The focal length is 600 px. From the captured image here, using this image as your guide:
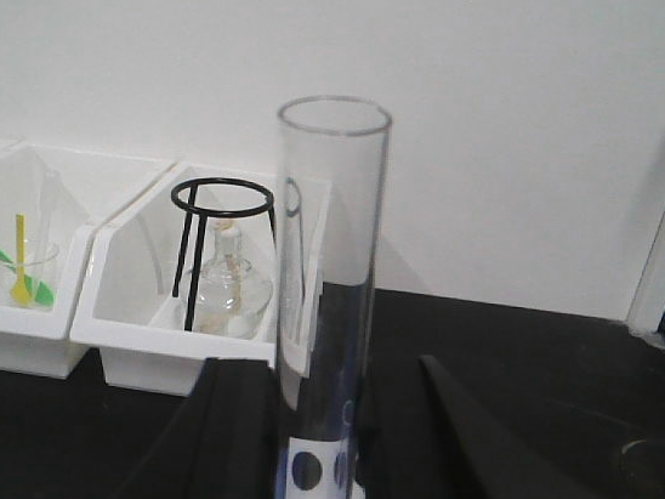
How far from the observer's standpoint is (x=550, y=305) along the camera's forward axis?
0.630 m

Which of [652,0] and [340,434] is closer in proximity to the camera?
[340,434]

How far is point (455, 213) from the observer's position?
0.597 m

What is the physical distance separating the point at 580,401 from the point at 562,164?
0.710 feet

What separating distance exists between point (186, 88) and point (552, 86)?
0.337 metres

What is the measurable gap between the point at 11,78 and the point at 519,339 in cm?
55.0

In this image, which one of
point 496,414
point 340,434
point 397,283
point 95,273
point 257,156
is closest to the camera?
point 340,434

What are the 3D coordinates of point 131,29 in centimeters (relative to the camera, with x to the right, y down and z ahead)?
(-18.6, -20.3, 54.6)

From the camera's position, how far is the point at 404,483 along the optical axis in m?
0.080

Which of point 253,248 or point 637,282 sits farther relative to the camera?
point 637,282

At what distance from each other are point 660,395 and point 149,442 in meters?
0.414

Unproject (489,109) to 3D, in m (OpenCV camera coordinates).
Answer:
(0.144, -0.129, 0.554)

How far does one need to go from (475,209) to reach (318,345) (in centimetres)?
51.4

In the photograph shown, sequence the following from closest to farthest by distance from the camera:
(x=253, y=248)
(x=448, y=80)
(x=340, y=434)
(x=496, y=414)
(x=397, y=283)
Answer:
(x=340, y=434)
(x=496, y=414)
(x=253, y=248)
(x=448, y=80)
(x=397, y=283)

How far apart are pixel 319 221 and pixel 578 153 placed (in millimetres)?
527

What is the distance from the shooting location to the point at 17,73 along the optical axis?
1.875 feet

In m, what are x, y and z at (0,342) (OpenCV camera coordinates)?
(-0.242, 0.068, 0.433)

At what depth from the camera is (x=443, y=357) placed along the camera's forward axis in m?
0.533

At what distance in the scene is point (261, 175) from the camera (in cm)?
59.0

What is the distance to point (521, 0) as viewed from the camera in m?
0.514

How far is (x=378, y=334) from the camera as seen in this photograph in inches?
21.94

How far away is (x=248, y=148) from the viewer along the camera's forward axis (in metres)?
0.586

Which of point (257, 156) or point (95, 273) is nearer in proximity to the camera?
point (95, 273)
